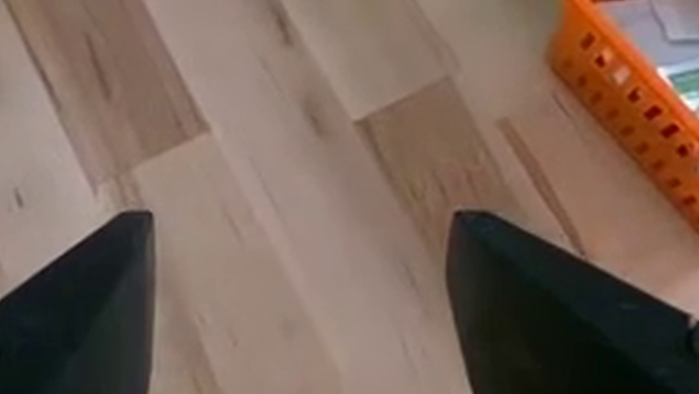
Which one's further back, pixel (x=61, y=357) or pixel (x=159, y=156)?
pixel (x=159, y=156)
Which one's further back, pixel (x=512, y=392) or pixel (x=537, y=148)?
pixel (x=537, y=148)
Estimate how far from the lens pixel (x=305, y=330) is. In centimeters, please. Round it. Leave out the unit.
28
How far back from the lens is pixel (x=289, y=354)? In centimeters, please. Round it. Leave out the unit.
28
Along the viewing direction, how far away is pixel (x=357, y=311)? In centimeters, please. Round it. Leave out the unit.
28
Distance of pixel (x=61, y=357) relative to pixel (x=512, y=392)? In centimeters, please. Round it. Leave out the unit.
5
Between pixel (x=537, y=148) and pixel (x=289, y=354), what's the distance? In centimeters, please. Round it. Leave out the unit.
11
